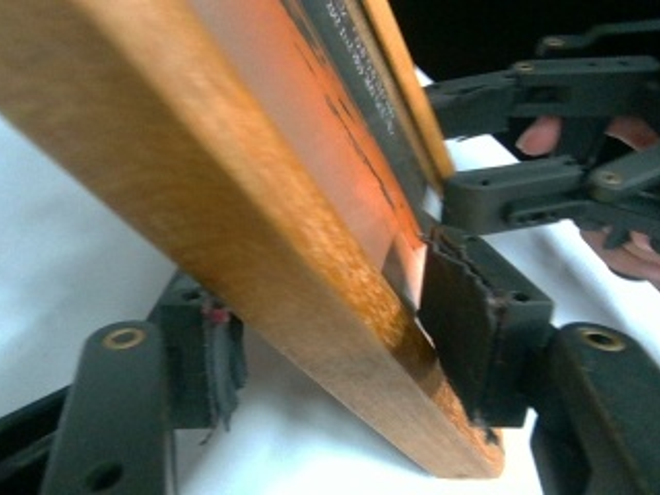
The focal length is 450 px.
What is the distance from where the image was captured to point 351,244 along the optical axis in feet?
0.237

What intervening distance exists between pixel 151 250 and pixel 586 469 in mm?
115

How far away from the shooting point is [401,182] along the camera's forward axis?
0.473 ft

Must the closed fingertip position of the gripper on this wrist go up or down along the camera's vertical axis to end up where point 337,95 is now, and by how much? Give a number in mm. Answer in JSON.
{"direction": "up", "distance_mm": 42}

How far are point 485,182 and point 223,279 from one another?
0.109m

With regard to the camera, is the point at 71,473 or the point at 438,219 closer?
the point at 71,473

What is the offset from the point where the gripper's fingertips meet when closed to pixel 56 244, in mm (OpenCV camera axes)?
(-75, -8, 2)

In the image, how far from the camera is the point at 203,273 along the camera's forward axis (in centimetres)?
6.5

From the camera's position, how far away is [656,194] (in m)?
0.149

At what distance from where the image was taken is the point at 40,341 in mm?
103

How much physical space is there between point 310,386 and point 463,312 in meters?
0.070

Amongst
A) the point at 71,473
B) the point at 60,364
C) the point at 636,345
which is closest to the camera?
the point at 71,473

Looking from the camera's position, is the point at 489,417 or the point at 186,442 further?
the point at 186,442

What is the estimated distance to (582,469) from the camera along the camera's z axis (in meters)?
0.066

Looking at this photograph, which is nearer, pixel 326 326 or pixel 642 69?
pixel 326 326

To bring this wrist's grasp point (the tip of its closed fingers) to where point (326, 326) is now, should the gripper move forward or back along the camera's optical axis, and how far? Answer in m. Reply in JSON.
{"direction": "back", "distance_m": 0.040}

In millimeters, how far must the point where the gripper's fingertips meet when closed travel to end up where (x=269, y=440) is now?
50

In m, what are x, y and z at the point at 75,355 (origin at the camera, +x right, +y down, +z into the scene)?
(-0.063, 0.027, 0.106)

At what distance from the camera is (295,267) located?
0.206ft

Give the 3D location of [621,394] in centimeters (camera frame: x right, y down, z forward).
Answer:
(3.7, 1.9, 6.0)

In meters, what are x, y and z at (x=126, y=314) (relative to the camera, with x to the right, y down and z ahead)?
(-0.055, 0.018, 0.117)

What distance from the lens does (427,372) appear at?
9.4cm

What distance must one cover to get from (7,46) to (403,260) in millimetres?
93

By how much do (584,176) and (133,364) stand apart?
0.476 ft

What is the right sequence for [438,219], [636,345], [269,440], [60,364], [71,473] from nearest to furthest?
1. [71,473]
2. [636,345]
3. [60,364]
4. [269,440]
5. [438,219]

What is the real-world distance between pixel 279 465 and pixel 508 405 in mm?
68

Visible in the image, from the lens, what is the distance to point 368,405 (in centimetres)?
9.7
